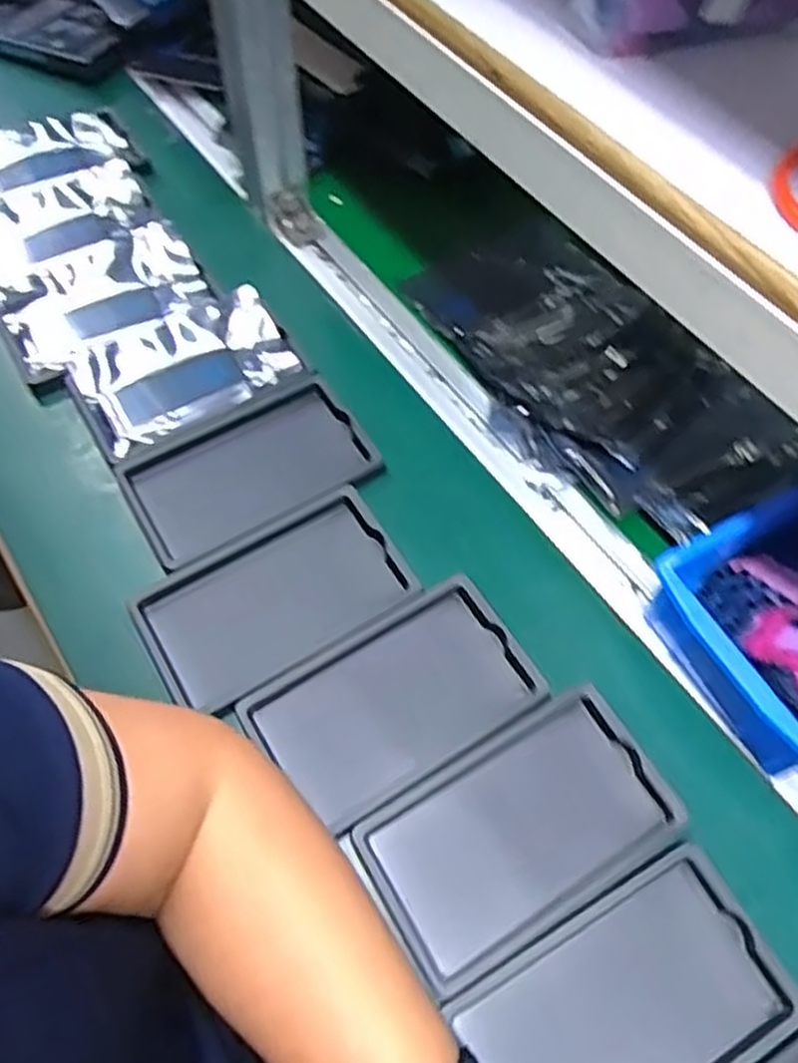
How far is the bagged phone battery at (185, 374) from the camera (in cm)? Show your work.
Edge pixels: (81, 410), (273, 319)
Real size ≈ 15.5 cm
Size in pixels = √((273 - 81)² + (410 - 319)²) = 212 px
Focal length ≈ 800 px
Depth = focal length × real size / size in pixels = 800 × 15.5 / 212 = 58.5 cm
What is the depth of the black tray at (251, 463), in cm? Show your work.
Edge pixels: (143, 523), (354, 420)
Real size ≈ 16.0 cm
Size in pixels = √((354 - 143)² + (523 - 420)²) = 235 px
Depth = focal length × real size / size in pixels = 800 × 16.0 / 235 = 54.5 cm
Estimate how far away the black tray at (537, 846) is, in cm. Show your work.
Edge pixels: (394, 919), (641, 752)
Real size ≈ 16.0 cm
Size in pixels = √((641 - 394)² + (919 - 752)²) = 298 px
Depth = focal length × real size / size in pixels = 800 × 16.0 / 298 = 43.0 cm
